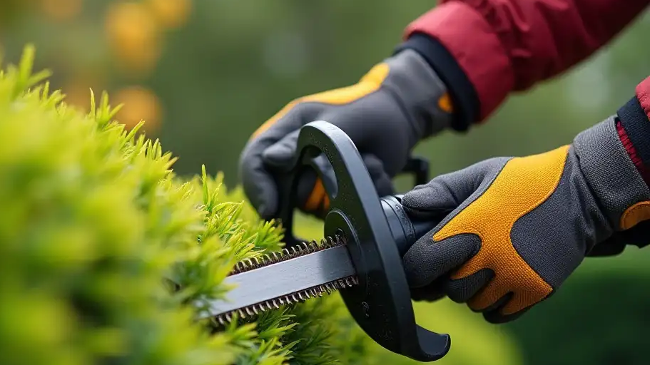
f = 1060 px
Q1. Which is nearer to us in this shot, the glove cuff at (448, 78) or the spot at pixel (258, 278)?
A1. the spot at pixel (258, 278)

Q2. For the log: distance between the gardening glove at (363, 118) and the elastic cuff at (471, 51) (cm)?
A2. around 12.3 centimetres

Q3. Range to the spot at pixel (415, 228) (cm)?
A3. around 67.3 centimetres

